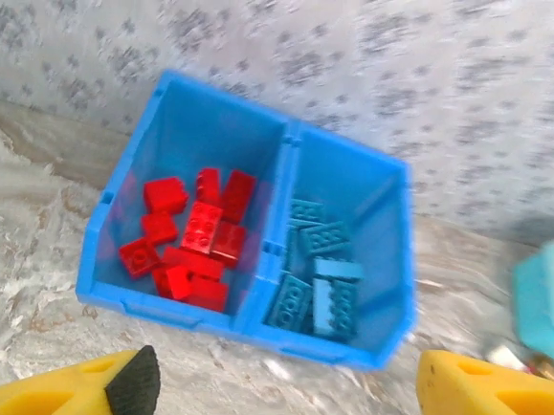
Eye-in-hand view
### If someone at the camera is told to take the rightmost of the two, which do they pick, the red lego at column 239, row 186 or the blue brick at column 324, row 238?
The blue brick

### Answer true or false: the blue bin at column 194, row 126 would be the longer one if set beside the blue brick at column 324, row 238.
True

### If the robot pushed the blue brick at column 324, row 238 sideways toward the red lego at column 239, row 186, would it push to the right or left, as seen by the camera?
Left

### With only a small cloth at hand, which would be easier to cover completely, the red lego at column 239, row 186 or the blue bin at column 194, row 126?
The red lego

